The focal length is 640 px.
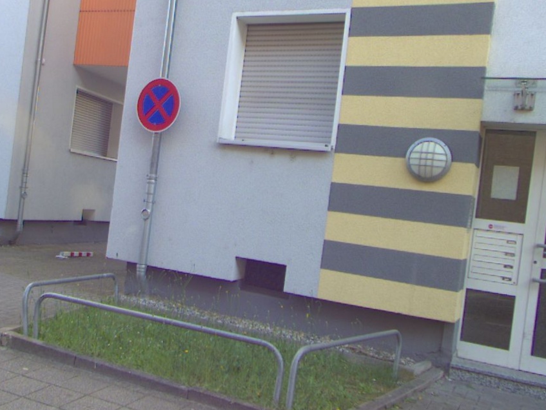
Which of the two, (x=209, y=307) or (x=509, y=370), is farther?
(x=209, y=307)

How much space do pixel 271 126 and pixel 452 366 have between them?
9.53ft

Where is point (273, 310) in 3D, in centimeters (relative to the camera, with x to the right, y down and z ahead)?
(-2, 107, 682)

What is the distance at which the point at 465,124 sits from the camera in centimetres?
610

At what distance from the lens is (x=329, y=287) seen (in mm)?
6466

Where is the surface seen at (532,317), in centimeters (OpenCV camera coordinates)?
(230, 98, 625)

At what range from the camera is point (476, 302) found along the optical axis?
6462mm

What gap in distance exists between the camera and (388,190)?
6.31m

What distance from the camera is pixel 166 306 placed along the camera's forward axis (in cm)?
699

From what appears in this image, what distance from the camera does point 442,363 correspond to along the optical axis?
6218 millimetres

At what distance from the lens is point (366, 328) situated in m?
6.27

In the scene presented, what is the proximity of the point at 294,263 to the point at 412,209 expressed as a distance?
1.25 meters

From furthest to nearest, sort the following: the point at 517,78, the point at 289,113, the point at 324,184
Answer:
the point at 289,113
the point at 324,184
the point at 517,78

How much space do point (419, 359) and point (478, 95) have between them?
7.84 ft

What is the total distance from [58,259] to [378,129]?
678cm

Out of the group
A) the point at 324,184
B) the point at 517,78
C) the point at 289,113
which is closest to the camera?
the point at 517,78

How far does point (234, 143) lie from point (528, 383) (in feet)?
11.8

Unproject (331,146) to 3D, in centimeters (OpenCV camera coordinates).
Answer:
(58, -59, 685)

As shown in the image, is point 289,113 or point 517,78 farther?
point 289,113

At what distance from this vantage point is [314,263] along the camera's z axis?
256 inches

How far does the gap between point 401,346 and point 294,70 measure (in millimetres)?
2939

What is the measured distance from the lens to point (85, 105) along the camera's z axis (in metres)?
13.9
